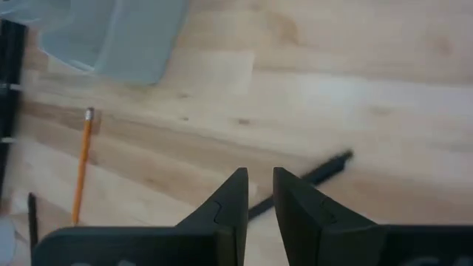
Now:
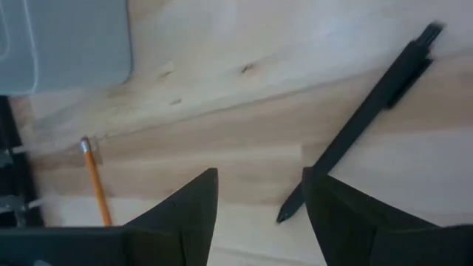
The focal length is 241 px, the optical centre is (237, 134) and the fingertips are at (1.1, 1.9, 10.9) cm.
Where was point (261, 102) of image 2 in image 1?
[243, 147]
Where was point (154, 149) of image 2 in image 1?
[150, 143]
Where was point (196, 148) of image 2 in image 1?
[184, 157]
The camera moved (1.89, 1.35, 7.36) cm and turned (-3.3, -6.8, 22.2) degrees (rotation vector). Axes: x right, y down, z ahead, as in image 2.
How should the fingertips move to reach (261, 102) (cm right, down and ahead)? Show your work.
Same point in image 1: (243, 147)
Lens distortion: small
Corrected for the turn = (243, 147) rotated by (3.3, 6.8, -22.2) degrees = (273, 125)
Parallax in y = 125 - 102 = 23 px
Pixels from centre = 125 - 134 = -9 px
Depth = (focal length · move down - pixels from centre · move ahead) / parallax = (241 · 1.35 - (-9) · 7.36) / 23 = (325.35 - (-66.24)) / 23 = 391.59 / 23 = 17.0 cm
Right of the camera = (x - centre x) · depth / focal length = (261 - 237) · 17.0 / 241 = 1.7 cm
Down from the camera = (y - centre y) · depth / focal length = (102 - 134) · 17.0 / 241 = -2.3 cm
Offset = (right, down, depth) - fingertips = (1.7, -2.3, 17.0) - (1.1, 1.9, 10.9) = (0.6, -4.2, 6.1) cm
If I closed now, would that point be between the fingertips? no
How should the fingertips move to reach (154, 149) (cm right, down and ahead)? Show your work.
Same point in image 1: (150, 143)
Lens distortion: small
Corrected for the turn = (150, 143) rotated by (3.3, 6.8, -22.2) degrees = (188, 155)
Parallax in x = 188 - 154 = 34 px
Pixels from centre = 188 - 237 = -49 px
Depth = (focal length · move right - pixels from centre · move ahead) / parallax = (241 · 1.89 - (-49) · 7.36) / 34 = (455.49 - (-360.64)) / 34 = 816.13 / 34 = 24.0 cm
Right of the camera = (x - centre x) · depth / focal length = (154 - 237) · 24.0 / 241 = -8.3 cm
Down from the camera = (y - centre y) · depth / focal length = (149 - 134) · 24.0 / 241 = 1.5 cm
Offset = (right, down, depth) - fingertips = (-8.3, 1.5, 24.0) - (1.1, 1.9, 10.9) = (-9.4, -0.4, 13.1) cm
If I closed now, would that point be between the fingertips? no
